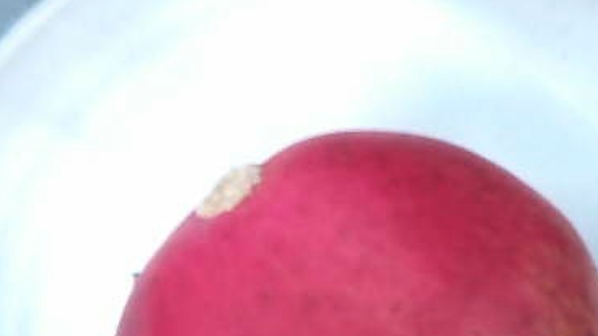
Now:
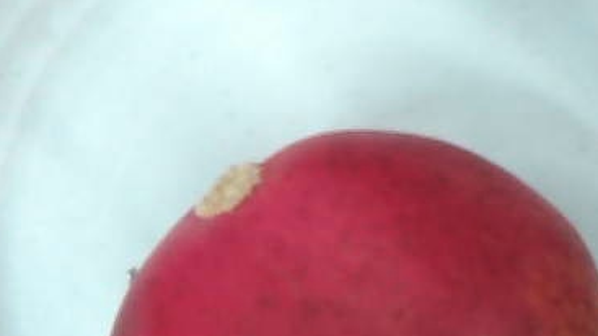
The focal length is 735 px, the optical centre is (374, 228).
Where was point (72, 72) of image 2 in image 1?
[98, 174]
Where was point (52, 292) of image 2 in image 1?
out of view
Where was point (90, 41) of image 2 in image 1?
[114, 147]
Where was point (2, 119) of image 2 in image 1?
[35, 216]
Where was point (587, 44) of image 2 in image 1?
[552, 146]
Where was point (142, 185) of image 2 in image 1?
hidden
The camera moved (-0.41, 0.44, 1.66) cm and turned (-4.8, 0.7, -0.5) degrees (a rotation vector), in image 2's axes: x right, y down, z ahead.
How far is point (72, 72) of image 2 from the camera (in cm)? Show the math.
Match in image 1: (98, 174)
Lens distortion: small
Corrected for the turn = (98, 174) rotated by (4.8, -0.7, 0.5) degrees = (86, 109)
Disparity in y = 109 - 72 = 37 px
Pixels from centre = 109 - 228 = -119 px
Depth = (focal length * move down - pixels from centre * move ahead) / disparity = (735 * 0.44 - (-119) * 1.66) / 37 = (323.4 - (-197.54)) / 37 = 520.94 / 37 = 14.1 cm
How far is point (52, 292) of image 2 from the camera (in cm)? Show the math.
Match in image 1: out of view, so can't triangulate
Depth by eye ≈ 15.5 cm
